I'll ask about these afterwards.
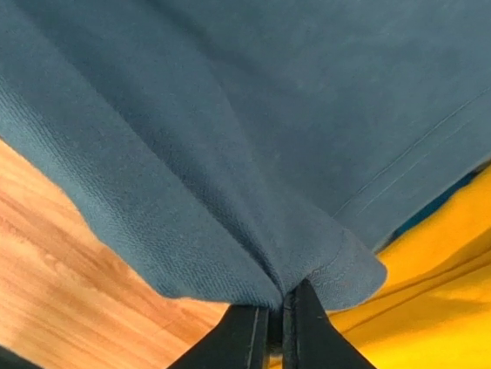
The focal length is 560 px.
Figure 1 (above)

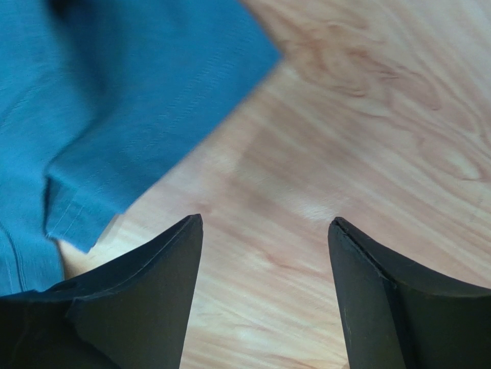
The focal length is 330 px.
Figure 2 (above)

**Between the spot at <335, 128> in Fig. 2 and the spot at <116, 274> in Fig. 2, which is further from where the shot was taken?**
the spot at <335, 128> in Fig. 2

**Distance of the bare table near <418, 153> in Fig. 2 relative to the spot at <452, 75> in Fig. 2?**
roughly 4.1 cm

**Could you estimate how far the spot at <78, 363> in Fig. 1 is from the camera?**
roughly 28.5 cm

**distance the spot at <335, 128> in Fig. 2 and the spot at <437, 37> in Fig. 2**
roughly 5.9 cm

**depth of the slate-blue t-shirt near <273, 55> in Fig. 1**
roughly 22.3 cm

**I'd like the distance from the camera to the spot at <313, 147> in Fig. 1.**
roughly 23.2 cm

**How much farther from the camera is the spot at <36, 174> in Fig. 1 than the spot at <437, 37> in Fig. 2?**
10.1 cm

